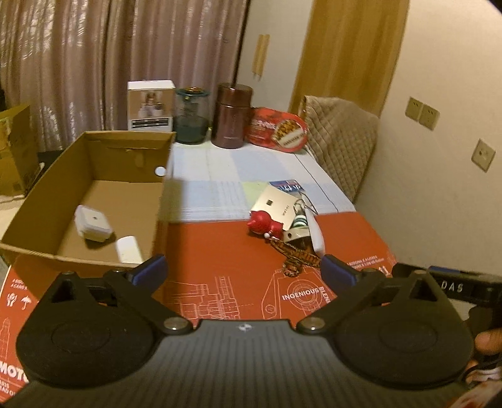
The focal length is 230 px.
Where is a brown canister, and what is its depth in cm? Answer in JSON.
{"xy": [232, 109], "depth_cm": 66.2}
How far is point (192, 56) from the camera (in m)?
1.275
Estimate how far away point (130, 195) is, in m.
0.470
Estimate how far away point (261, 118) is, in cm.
74.4
